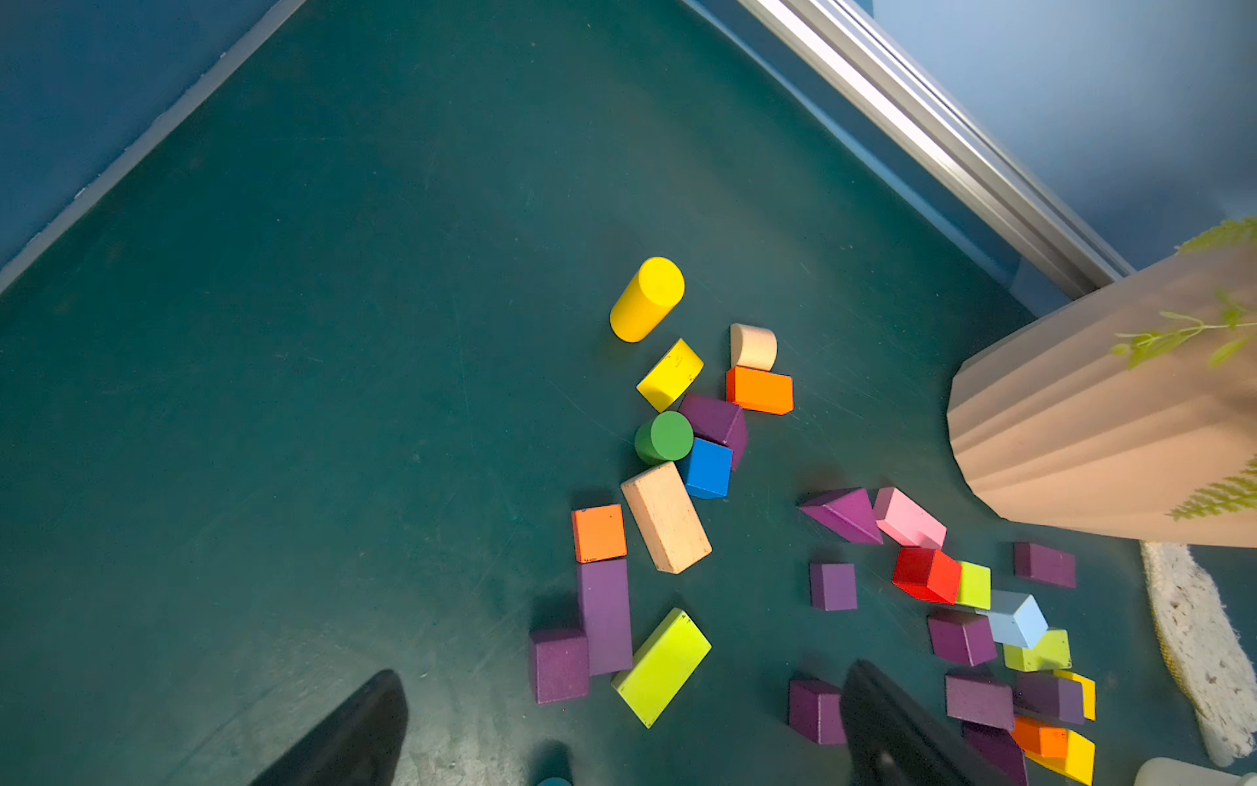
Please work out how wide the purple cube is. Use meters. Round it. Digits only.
0.03
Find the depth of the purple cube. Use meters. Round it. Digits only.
0.24
